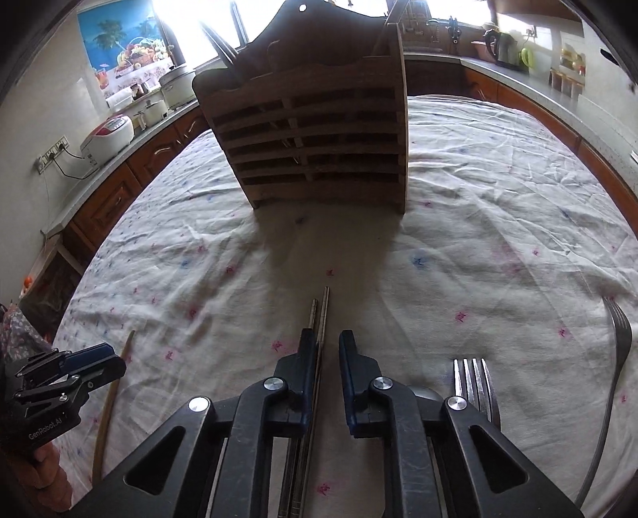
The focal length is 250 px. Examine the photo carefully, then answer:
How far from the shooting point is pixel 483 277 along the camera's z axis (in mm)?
131

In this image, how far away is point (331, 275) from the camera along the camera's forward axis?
6.15 inches

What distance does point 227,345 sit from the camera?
0.459ft

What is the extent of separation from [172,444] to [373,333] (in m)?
0.108

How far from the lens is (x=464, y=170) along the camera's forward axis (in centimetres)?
19.5

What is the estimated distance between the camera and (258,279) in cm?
16.6

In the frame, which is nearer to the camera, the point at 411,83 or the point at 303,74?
the point at 303,74

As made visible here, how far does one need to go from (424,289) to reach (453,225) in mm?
61

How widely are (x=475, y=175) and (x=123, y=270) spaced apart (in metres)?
0.393

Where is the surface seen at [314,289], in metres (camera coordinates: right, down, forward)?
(-0.006, 0.010, 0.152)

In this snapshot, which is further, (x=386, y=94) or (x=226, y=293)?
(x=226, y=293)

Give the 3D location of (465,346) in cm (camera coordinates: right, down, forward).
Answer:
(7.5, 3.9, 11.1)

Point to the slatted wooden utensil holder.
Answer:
[315, 136]

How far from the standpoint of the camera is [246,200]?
23.1 cm

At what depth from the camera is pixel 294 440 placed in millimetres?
101

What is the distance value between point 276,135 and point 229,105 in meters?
0.044

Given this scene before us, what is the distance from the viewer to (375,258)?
15.7 cm

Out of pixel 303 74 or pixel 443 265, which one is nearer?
pixel 303 74
